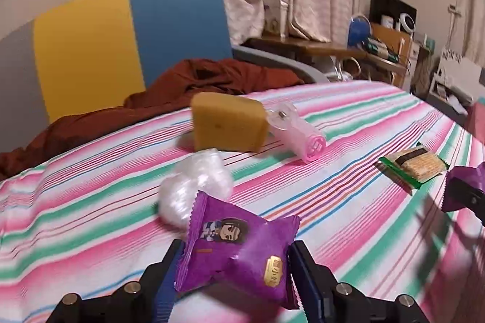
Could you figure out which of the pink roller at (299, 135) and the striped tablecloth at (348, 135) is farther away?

the striped tablecloth

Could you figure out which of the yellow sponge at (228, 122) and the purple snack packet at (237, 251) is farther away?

the yellow sponge

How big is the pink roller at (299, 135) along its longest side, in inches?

roughly 2.9 in

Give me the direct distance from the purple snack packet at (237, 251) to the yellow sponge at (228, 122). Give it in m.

roughly 0.151 m

